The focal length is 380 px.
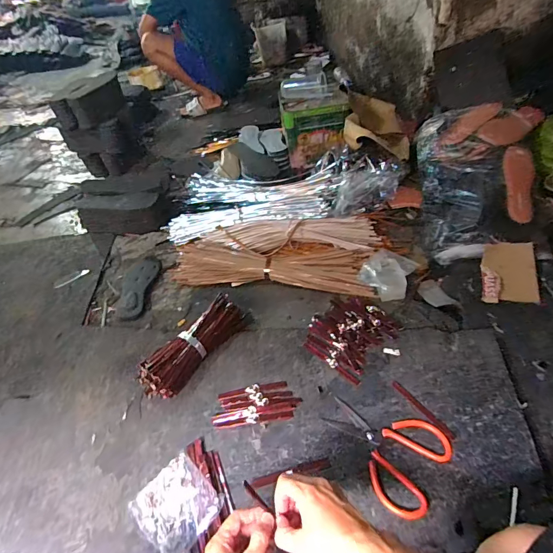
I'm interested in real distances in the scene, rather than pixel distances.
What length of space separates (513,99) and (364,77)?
0.683 meters

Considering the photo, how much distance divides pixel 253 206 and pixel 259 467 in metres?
0.750

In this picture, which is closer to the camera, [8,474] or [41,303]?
[8,474]

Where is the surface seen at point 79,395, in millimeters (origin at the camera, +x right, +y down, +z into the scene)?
(-401, 242, 793)

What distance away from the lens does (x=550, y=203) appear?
1.005m

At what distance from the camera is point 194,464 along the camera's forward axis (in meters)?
0.681

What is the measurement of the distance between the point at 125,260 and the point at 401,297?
0.787 meters

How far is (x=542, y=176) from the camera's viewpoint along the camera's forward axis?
1043 millimetres

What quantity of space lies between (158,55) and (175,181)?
651mm

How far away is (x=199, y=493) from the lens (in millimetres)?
639

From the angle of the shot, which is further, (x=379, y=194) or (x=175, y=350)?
(x=379, y=194)

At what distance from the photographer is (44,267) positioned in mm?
1136

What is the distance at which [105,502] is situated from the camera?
67.2 centimetres

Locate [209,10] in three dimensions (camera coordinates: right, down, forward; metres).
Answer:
(-0.283, -1.124, 1.542)

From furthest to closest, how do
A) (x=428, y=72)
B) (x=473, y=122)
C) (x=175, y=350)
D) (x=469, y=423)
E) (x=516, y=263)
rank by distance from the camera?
(x=428, y=72) → (x=473, y=122) → (x=516, y=263) → (x=175, y=350) → (x=469, y=423)

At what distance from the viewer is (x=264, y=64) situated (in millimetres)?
2055

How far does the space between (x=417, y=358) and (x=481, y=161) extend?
575 millimetres

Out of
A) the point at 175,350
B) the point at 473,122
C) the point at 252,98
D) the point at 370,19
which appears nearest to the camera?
the point at 175,350

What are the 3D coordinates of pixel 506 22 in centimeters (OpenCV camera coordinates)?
(62.7, -69.4, 98.1)

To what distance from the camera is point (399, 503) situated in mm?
612

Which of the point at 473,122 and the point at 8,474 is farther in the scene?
the point at 473,122

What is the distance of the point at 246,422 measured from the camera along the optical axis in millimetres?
725

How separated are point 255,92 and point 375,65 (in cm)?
59.6
